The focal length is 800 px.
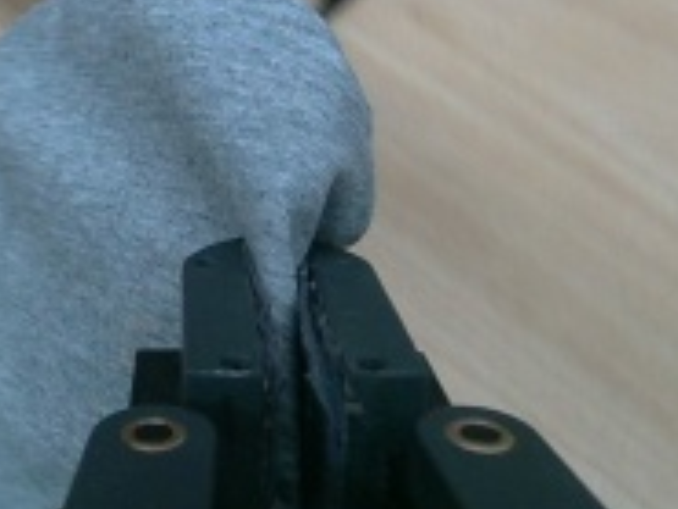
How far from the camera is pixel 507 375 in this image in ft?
0.71

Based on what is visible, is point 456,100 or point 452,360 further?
point 456,100

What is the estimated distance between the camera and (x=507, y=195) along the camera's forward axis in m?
0.24

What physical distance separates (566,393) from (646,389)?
2.0cm

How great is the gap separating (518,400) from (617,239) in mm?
59

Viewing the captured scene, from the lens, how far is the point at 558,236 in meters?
0.24

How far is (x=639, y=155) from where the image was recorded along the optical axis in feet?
0.83

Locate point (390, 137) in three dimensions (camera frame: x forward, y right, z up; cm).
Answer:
(25.0, 1.4, 3.6)

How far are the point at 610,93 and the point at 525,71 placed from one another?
0.03 meters

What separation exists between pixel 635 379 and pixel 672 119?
8.9 cm

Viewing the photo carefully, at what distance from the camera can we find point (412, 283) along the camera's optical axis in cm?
22.6

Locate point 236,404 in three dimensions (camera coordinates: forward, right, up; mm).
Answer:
(78, -10, -15)

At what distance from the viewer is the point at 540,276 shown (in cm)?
23.1

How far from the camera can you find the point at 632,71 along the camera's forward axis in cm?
27.1

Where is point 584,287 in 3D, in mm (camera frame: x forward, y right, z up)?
(231, 65, -9)

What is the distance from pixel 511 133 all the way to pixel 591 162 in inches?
0.96

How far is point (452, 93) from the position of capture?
0.855ft

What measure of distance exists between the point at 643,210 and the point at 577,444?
75 millimetres

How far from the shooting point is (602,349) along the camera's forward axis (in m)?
0.22
